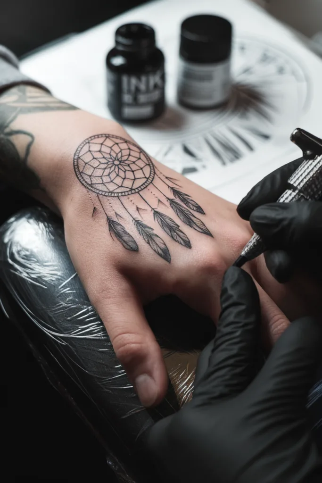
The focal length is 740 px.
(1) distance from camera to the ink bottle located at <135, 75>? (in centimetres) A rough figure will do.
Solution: around 61cm
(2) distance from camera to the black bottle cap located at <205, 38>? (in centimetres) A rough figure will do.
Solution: around 62cm
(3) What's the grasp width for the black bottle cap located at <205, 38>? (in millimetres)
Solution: around 43mm
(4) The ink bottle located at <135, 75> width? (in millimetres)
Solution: around 47mm
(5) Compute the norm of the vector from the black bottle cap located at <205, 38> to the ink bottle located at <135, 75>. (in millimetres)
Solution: around 66mm
